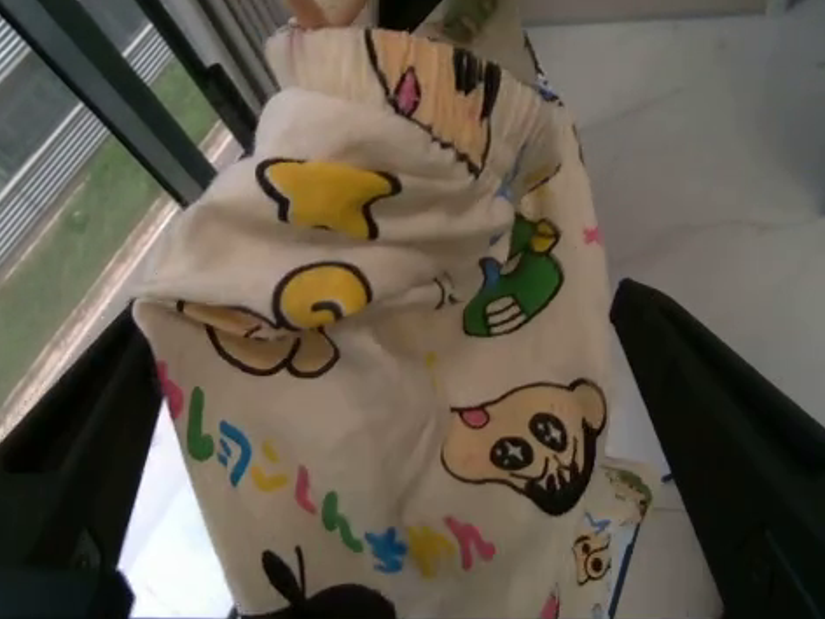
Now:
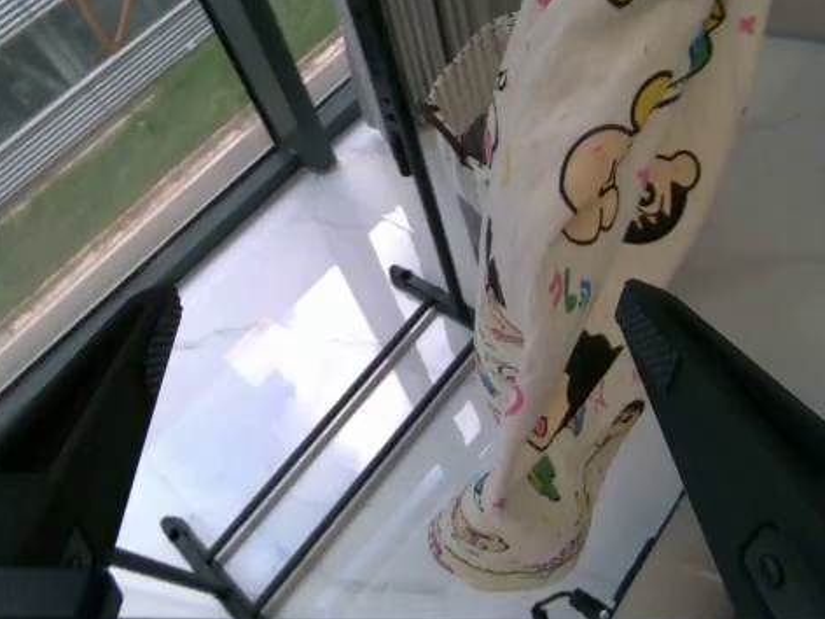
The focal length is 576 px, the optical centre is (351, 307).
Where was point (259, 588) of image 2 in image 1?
out of view
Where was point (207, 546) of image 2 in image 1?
out of view
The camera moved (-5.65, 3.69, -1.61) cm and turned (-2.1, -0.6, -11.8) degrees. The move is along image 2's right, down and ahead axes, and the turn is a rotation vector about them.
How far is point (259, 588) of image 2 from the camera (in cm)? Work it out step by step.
Match in image 1: out of view, so can't triangulate
Depth ≈ 74.4 cm
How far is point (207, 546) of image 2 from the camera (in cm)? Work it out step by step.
Match in image 1: out of view, so can't triangulate
Depth ≈ 76.7 cm
